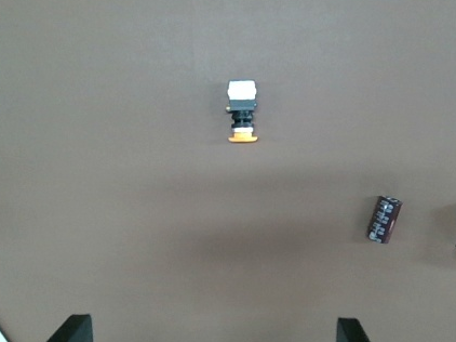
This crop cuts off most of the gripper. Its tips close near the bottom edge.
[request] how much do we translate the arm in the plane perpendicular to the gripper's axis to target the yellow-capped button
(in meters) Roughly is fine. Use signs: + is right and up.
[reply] [0.01, 0.10]
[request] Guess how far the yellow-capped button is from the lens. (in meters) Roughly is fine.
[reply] 0.55
